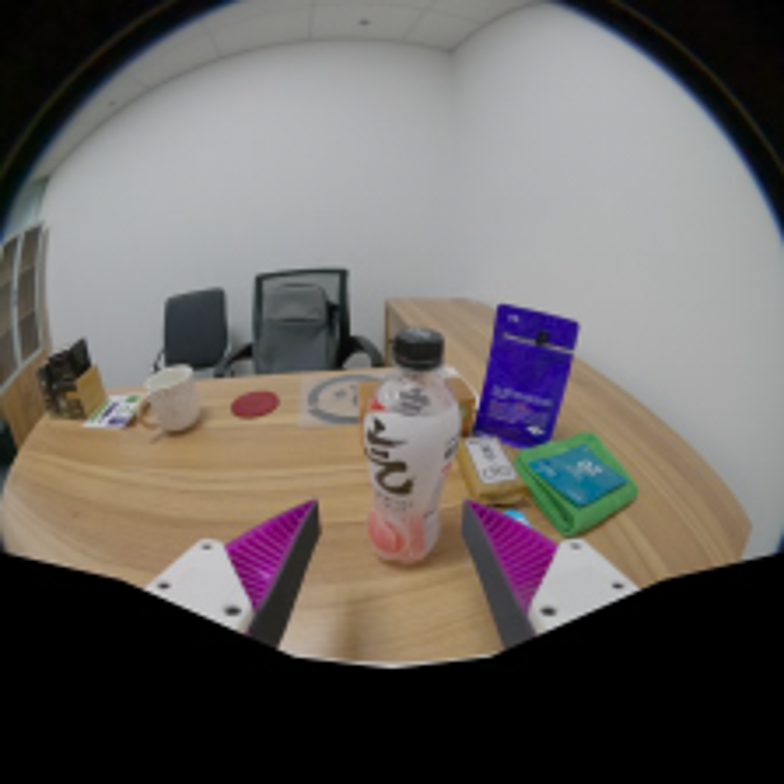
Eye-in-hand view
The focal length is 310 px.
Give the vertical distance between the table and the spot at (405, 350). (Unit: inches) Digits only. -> 8.0
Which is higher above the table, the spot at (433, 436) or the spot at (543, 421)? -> spot at (433, 436)
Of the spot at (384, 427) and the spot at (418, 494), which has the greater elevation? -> spot at (384, 427)
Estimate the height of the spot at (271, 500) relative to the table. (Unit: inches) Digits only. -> 0.0
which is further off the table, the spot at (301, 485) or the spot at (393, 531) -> spot at (393, 531)
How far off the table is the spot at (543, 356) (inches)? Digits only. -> 5.3
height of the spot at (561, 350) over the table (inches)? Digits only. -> 5.8
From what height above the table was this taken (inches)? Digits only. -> 10.4
